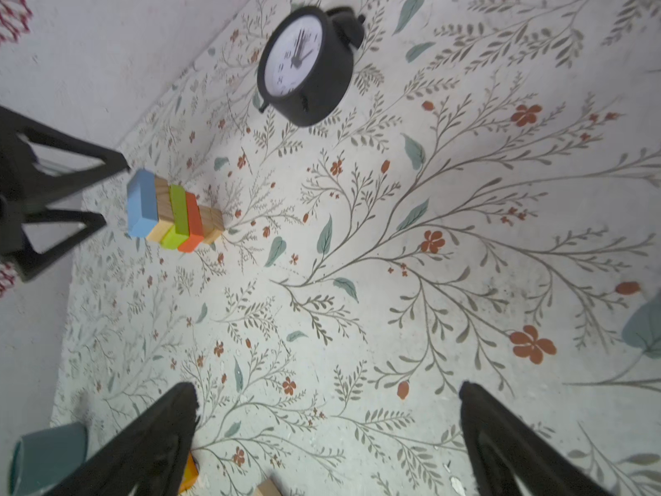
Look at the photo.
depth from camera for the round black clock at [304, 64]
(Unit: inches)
9.8 in
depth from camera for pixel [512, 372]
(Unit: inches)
6.1 in
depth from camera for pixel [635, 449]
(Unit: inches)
5.0 in
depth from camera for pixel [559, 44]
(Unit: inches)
6.5 in
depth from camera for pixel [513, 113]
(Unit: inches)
6.8 in
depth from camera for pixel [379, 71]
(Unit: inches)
9.3 in
